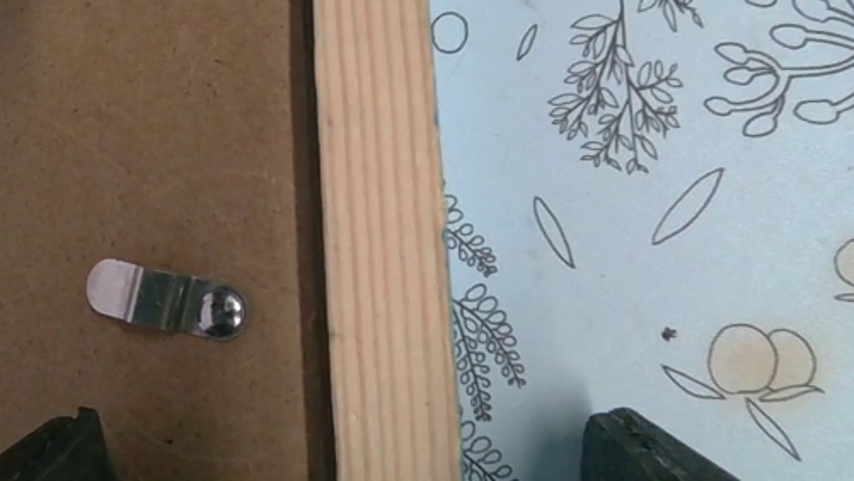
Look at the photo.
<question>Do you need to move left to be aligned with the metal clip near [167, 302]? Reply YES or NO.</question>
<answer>YES.</answer>
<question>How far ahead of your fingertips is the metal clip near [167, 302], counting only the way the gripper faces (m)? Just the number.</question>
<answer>0.010</answer>
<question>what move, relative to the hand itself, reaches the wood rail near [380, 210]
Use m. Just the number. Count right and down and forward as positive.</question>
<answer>+0.005, -0.030, +0.011</answer>
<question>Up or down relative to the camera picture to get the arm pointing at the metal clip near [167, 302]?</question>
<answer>up</answer>
